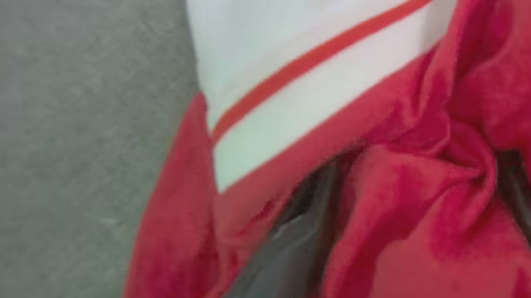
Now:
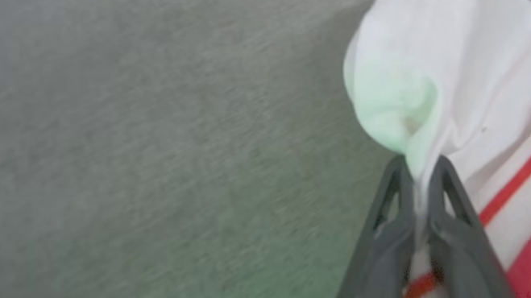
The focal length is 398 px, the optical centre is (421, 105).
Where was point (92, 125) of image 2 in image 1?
out of view
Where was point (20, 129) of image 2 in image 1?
out of view
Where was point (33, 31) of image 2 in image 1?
out of view
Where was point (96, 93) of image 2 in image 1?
out of view
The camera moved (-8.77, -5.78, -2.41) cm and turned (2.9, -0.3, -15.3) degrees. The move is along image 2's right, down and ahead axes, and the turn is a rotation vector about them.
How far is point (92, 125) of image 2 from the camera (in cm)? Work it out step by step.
Same point in image 1: out of view, so can't triangulate
Depth ~ 13.6 cm
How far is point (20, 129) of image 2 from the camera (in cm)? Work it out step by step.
Same point in image 1: out of view, so can't triangulate
Depth ~ 13.3 cm
